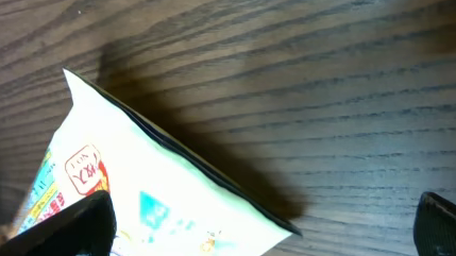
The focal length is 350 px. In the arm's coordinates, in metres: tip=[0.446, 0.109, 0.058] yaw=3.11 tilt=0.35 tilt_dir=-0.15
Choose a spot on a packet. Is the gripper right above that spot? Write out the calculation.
Packet: pixel (196, 229)
Where the gripper would land: (314, 111)
Error right in the image ≈ -0.050 m
Error up in the image ≈ -0.064 m
Image right, in the arm's axes = (cos(yaw), sin(yaw)) = (cos(3.11), sin(3.11)) = (-1.000, 0.032)
Image up, in the arm's axes = (-sin(yaw), cos(yaw)) = (-0.032, -1.000)
Move = error right × image right + error up × image up = -0.050 × (-1.000, 0.032) + (-0.064) × (-0.032, -1.000) = (0.052, 0.062) m
New position = tip + move = (0.446, 0.109) + (0.052, 0.062) = (0.498, 0.171) m
Distance to move = √(0.052² + 0.062²) = 0.081 m
Lined up (within 0.02 m)? 0.081 ≥ 0.02, so no
